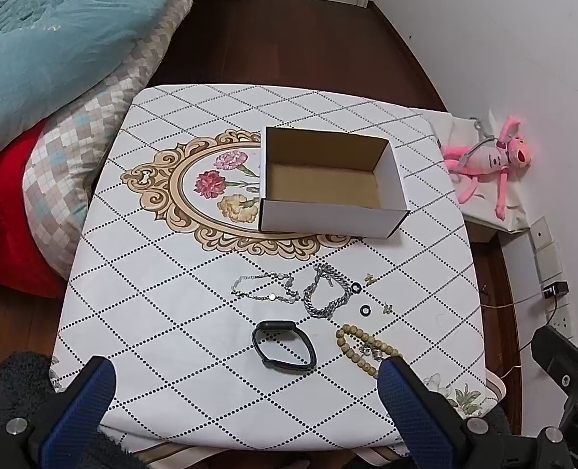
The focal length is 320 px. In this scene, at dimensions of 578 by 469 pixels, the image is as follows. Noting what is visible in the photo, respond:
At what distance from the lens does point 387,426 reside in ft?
1.017

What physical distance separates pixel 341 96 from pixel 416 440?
0.591 metres

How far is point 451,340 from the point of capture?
371 mm

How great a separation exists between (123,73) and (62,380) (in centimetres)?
58.5

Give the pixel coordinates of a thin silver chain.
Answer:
(265,287)

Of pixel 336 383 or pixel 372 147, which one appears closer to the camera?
pixel 336 383

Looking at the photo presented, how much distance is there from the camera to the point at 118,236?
37.6cm

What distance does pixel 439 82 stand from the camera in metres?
1.259

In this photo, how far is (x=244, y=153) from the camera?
46.6 centimetres

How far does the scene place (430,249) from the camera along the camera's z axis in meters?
0.431

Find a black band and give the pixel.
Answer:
(285, 352)

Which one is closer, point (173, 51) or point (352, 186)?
point (352, 186)

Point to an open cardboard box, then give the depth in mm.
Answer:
(333, 183), 457 mm

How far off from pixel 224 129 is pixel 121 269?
272 millimetres

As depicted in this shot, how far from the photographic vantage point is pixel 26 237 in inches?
15.57

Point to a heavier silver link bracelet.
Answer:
(326, 298)

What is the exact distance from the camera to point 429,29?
125.3cm

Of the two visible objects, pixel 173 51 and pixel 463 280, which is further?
pixel 173 51

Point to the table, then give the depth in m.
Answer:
(149, 307), 0.339 m

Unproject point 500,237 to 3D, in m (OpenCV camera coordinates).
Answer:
(0.732, -0.011, 0.918)

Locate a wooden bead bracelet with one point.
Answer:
(364, 354)

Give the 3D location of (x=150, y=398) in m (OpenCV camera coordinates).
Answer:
(-0.148, 0.178, 0.290)

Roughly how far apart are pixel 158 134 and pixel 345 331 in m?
0.406
